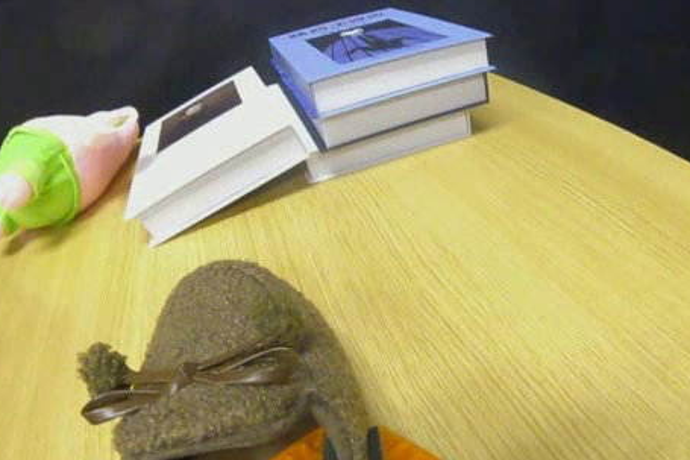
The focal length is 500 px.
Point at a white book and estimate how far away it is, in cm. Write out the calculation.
Location: (445, 128)
Endpoints: (308, 171), (469, 120)
Apparent size = sqrt((469 - 308)**2 + (171 - 120)**2) = 169 px
Actual size ~ 15.0 cm
Distance = focal length * actual size / apparent size = 500 * 15.0 / 169 = 44.4 cm
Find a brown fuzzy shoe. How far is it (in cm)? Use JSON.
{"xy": [202, 436], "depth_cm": 12.7}
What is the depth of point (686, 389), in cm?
17.4
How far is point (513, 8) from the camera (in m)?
0.764
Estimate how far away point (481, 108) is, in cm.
48.1
